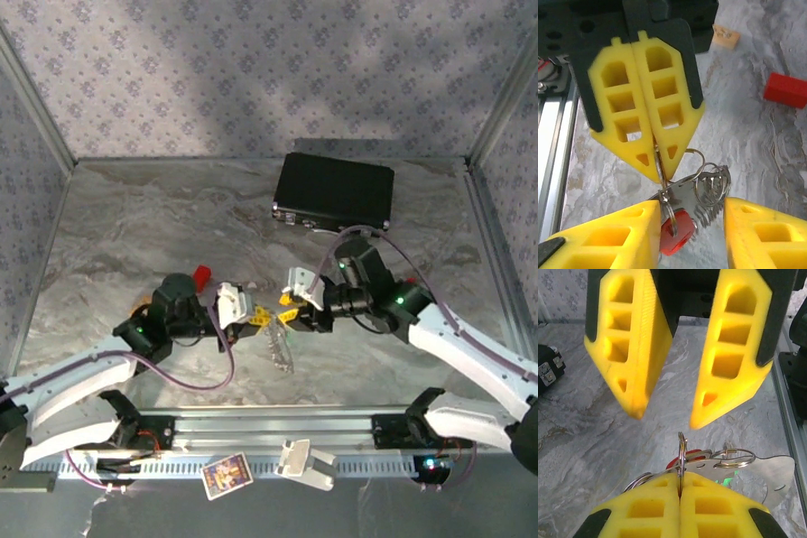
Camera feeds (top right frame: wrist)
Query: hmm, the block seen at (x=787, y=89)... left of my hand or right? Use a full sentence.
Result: To grasp the block seen at (x=787, y=89), the jaws have to slide right.
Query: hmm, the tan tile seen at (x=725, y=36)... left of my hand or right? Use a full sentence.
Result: To grasp the tan tile seen at (x=725, y=36), the jaws have to slide right.
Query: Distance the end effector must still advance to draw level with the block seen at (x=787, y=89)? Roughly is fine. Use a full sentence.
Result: Along where the gripper points, the separation between its tips and the block seen at (x=787, y=89) is 26 cm.
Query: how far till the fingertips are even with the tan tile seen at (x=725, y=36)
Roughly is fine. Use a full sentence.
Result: Projected onto the approach axis, the distance from the fingertips to the tan tile seen at (x=725, y=36) comes to 37 cm.
